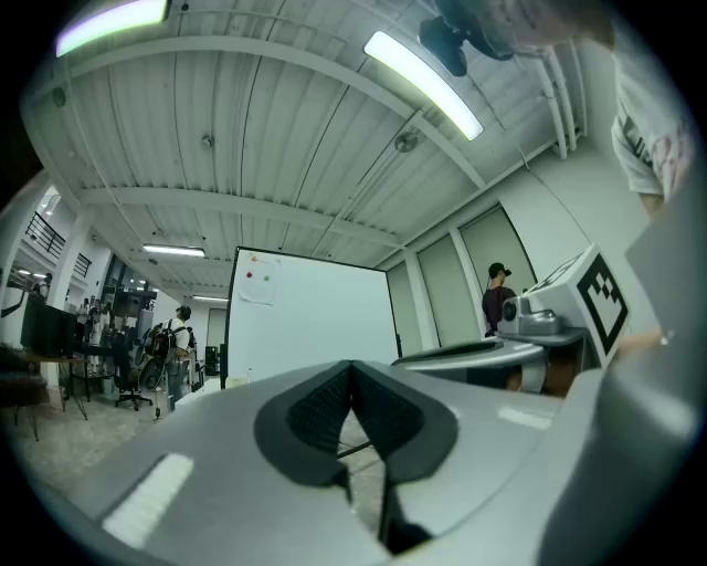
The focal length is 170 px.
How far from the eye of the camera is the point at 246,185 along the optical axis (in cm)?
145.3

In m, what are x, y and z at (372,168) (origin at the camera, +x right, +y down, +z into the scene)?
(0.187, -1.068, 1.382)

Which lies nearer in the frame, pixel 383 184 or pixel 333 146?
pixel 333 146

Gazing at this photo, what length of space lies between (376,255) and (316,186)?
183.0cm

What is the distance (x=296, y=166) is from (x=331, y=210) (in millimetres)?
727

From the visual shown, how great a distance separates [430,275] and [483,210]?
1.211 metres

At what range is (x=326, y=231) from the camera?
2088 mm

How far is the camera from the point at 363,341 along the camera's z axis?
1037mm

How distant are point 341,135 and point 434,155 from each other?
926mm

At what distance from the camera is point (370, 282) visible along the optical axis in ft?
4.037

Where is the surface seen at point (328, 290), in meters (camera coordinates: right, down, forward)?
(-0.150, 0.050, 1.020)

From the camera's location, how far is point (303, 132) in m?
1.069

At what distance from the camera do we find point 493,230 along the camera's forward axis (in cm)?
171.7

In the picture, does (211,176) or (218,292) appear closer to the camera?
(211,176)

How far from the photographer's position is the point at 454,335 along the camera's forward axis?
2.072 meters

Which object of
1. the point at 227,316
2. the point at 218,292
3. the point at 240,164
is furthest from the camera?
the point at 218,292

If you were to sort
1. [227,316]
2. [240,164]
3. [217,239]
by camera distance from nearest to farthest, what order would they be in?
[227,316] < [240,164] < [217,239]

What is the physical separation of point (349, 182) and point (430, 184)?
0.943 metres

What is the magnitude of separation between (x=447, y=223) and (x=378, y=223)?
3.320 feet

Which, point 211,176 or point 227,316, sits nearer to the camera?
point 227,316

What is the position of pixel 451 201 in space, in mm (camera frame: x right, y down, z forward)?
(1335, -1094, 1944)

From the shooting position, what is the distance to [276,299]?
32.78 inches

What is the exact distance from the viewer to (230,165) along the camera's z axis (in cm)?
119.1
